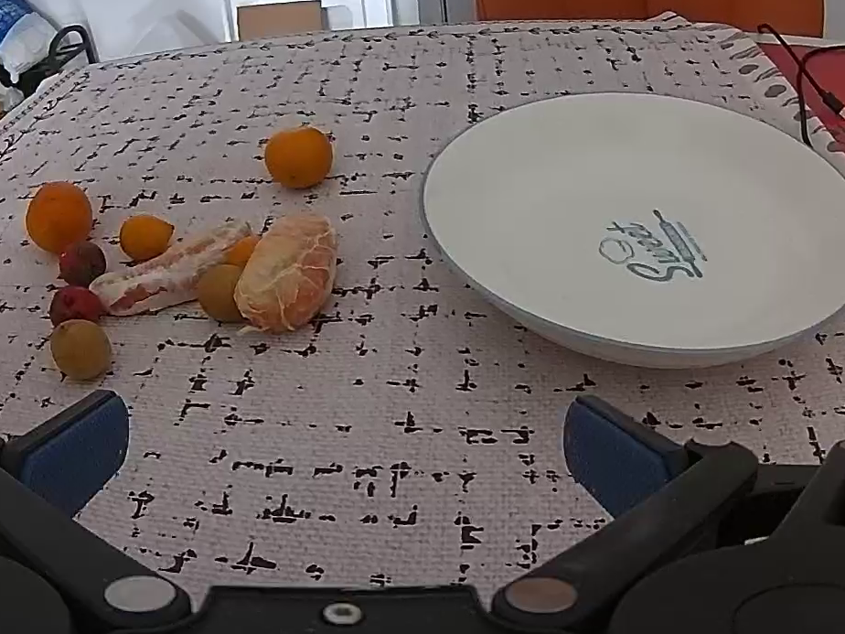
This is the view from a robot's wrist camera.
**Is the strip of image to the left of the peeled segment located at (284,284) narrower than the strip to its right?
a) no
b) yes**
b)

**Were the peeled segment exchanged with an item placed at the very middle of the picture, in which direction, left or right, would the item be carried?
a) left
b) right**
a)

